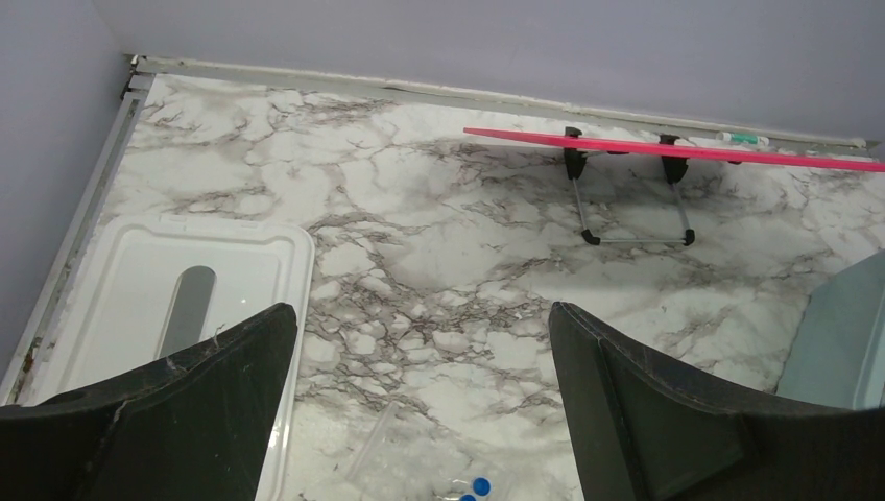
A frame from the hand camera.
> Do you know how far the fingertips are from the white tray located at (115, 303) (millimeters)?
About 420 millimetres
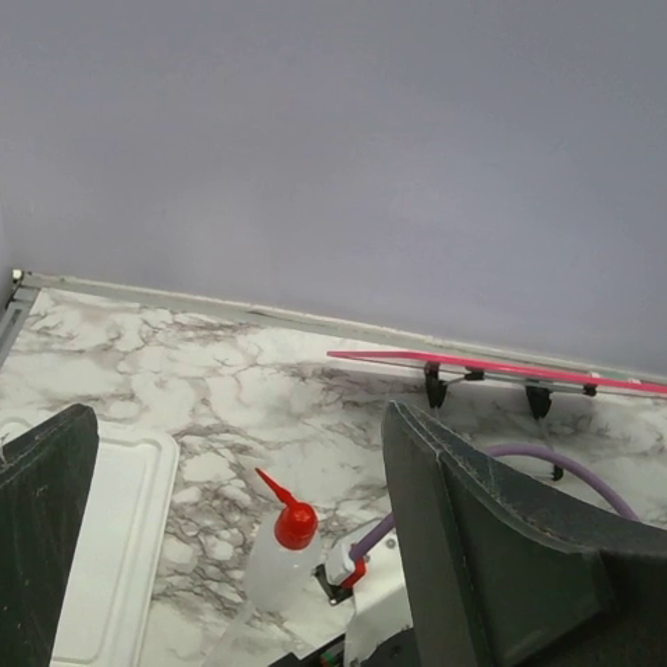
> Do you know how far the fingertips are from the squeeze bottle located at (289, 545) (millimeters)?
About 385 millimetres
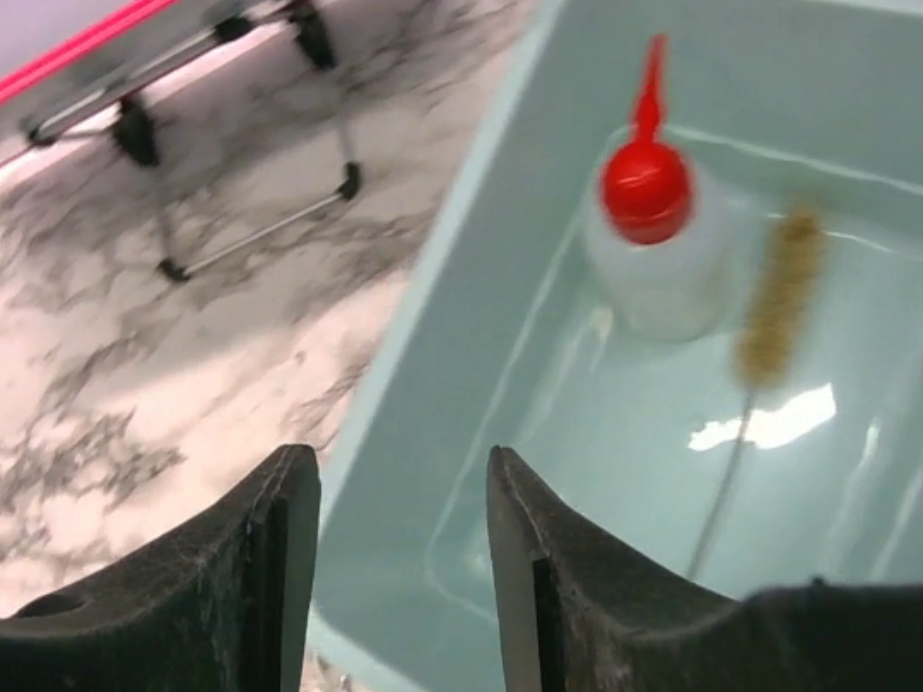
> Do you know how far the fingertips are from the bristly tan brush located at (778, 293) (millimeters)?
About 280 millimetres
